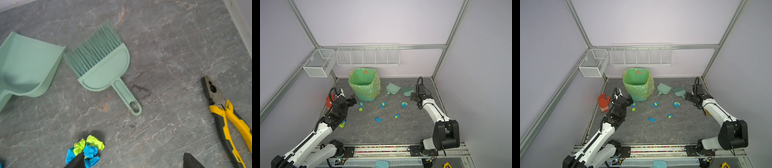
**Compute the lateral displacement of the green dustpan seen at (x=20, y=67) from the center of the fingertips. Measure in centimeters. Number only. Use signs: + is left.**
+26.1

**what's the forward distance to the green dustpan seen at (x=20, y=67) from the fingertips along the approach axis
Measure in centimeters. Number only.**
20.5

